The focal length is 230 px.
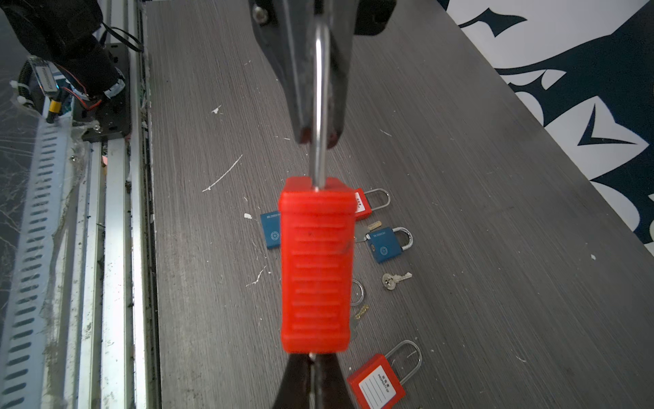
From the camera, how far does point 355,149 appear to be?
383 mm

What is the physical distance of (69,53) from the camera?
288 millimetres

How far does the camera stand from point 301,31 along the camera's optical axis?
0.067m

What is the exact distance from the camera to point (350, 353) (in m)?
0.261

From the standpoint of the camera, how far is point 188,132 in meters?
0.362

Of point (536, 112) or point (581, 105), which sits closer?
point (581, 105)

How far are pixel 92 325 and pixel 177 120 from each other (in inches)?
10.92

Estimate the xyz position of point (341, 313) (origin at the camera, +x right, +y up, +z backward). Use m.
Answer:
(0.009, -0.029, -0.067)

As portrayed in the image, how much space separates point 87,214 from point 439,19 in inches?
32.05

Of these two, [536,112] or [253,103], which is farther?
[536,112]

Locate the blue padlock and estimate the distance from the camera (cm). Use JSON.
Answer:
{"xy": [387, 244], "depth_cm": 30.6}

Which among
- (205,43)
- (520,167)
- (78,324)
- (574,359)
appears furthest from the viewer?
(205,43)

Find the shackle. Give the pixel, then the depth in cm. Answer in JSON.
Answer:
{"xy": [320, 89], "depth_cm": 6.8}

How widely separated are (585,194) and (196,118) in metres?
0.675

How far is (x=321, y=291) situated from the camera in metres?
0.064

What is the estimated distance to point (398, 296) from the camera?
29.3 cm

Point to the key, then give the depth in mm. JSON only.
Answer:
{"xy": [311, 355], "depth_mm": 75}

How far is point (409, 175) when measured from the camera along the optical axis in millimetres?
374

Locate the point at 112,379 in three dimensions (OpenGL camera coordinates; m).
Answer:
(-0.199, -0.163, -0.228)

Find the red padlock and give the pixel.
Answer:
[317, 265]

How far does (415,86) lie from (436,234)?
11.88 inches
